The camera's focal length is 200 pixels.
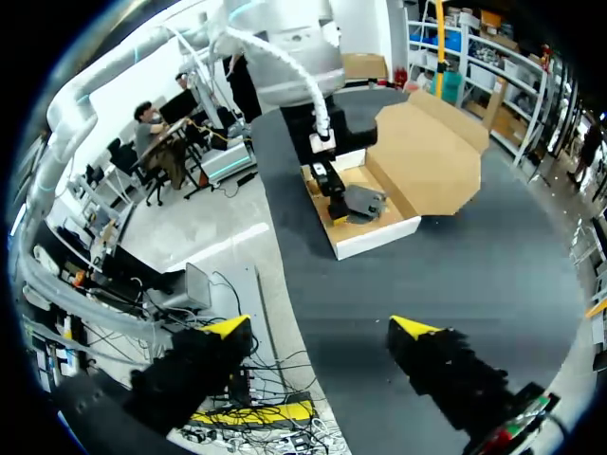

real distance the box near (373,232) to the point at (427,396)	255 mm
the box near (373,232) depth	276 mm
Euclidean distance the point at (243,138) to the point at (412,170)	1733 mm
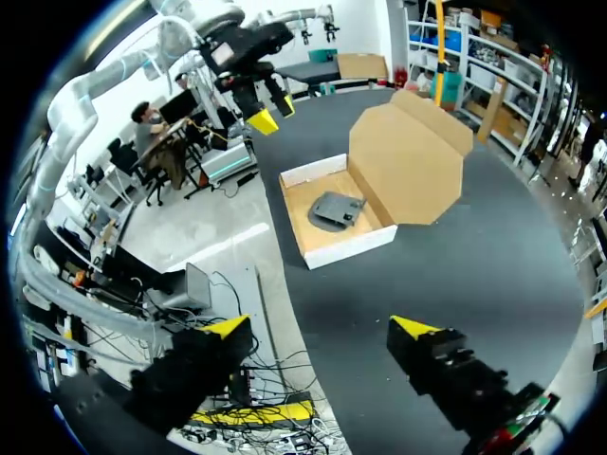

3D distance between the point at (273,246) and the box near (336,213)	995 mm
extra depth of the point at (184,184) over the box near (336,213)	1592 mm
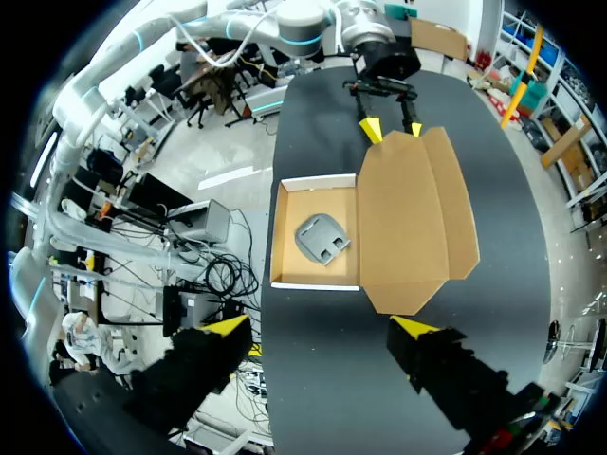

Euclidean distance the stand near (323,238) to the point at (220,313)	1013 mm
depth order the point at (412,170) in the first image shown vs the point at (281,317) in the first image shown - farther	The point at (281,317) in the first image shown
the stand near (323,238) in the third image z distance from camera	342 mm
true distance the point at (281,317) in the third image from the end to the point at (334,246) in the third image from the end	835 mm
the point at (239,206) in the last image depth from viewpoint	1366 mm
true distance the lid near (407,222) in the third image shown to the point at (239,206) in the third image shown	1345 mm
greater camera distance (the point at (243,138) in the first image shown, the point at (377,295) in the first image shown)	The point at (243,138) in the first image shown
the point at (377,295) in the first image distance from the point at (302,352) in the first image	796 mm
